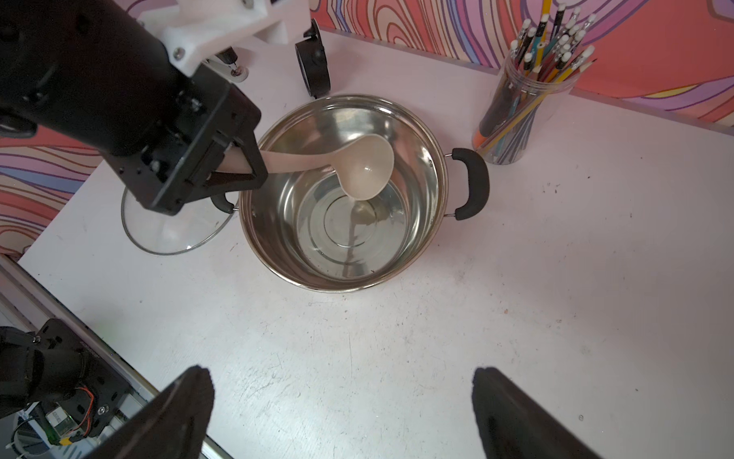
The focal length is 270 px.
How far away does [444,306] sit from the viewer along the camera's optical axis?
397mm

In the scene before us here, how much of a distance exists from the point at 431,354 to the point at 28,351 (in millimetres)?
542

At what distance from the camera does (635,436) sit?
33.7cm

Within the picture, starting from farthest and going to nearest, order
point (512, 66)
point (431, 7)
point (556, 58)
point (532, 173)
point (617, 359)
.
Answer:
point (431, 7) → point (532, 173) → point (617, 359) → point (512, 66) → point (556, 58)

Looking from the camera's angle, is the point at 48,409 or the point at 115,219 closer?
the point at 48,409

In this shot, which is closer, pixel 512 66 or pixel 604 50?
pixel 512 66

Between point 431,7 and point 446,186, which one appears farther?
point 431,7

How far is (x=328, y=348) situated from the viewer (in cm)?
38.7

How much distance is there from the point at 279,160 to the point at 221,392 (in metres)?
0.333

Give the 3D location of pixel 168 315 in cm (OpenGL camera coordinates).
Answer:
(-32.4, -13.0, -41.7)

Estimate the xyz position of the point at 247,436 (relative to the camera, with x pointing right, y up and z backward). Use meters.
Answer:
(-0.163, -0.261, -0.355)

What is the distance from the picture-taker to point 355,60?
0.582 meters

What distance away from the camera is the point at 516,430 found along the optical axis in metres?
0.081

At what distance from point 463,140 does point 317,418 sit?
0.467 meters

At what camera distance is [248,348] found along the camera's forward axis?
0.394 metres

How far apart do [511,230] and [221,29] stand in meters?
0.427

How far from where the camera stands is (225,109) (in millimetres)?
122

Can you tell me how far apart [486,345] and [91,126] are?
0.430 meters

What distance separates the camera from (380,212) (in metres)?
0.455

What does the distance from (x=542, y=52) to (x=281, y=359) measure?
0.489 meters

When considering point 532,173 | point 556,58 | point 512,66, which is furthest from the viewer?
point 532,173

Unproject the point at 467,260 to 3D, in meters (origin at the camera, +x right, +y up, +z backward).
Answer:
(0.147, -0.043, -0.417)

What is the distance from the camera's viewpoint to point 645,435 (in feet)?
1.107
